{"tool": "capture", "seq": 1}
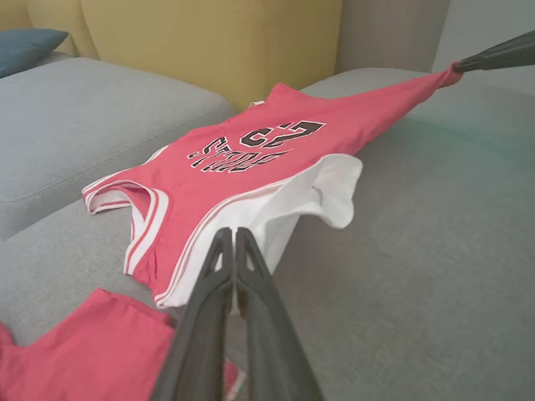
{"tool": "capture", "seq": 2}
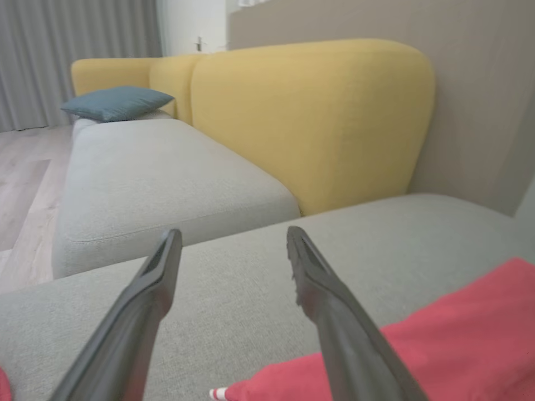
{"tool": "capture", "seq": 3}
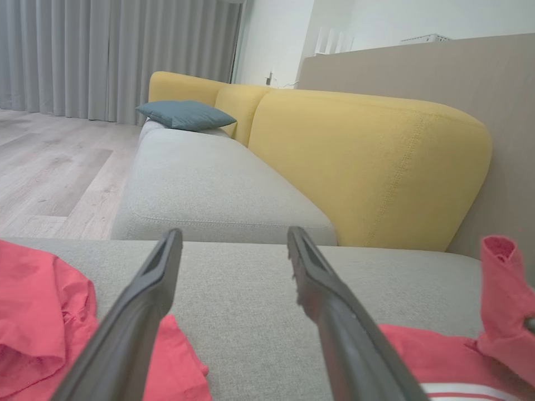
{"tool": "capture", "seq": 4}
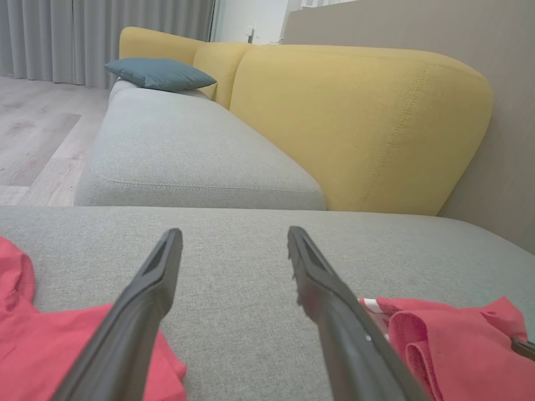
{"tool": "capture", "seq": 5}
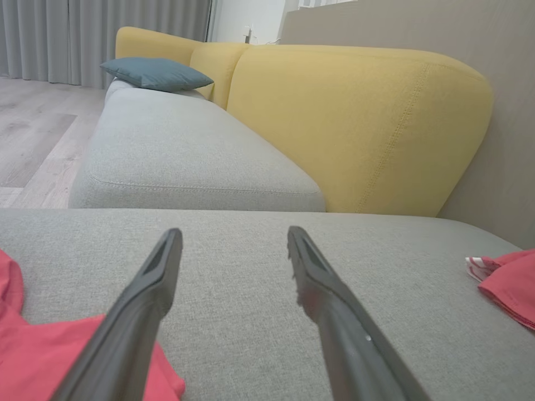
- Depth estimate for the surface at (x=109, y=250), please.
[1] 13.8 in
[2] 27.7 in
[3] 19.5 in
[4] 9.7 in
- [4] 9.7 in
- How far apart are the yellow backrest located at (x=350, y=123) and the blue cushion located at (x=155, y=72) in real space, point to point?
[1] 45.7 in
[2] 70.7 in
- [1] 45.7 in
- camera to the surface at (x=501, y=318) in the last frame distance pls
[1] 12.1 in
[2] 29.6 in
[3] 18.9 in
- [1] 12.1 in
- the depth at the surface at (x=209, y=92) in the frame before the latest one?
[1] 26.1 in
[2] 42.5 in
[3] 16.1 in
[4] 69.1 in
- [4] 69.1 in
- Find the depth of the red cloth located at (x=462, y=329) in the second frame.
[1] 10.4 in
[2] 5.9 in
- [1] 10.4 in
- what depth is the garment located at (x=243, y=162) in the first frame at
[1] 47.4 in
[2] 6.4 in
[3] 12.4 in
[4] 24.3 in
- [3] 12.4 in
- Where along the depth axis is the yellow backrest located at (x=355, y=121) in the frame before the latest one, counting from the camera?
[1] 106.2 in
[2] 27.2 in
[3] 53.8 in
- [2] 27.2 in
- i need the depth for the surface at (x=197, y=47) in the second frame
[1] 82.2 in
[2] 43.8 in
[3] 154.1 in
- [1] 82.2 in
